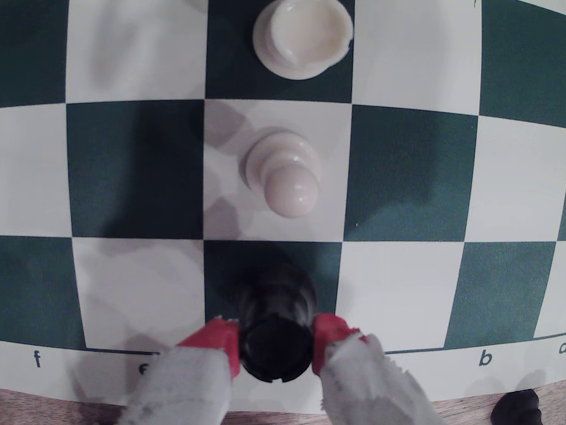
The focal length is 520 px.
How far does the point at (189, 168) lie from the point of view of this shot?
Looks like 129 mm.
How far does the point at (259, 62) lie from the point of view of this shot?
Looks like 122 mm.
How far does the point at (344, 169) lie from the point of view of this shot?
Looks like 132 mm.
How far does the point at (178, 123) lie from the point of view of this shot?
Looks like 125 mm.
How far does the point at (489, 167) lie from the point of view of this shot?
Looks like 135 mm.
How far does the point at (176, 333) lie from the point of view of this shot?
Looks like 144 mm.
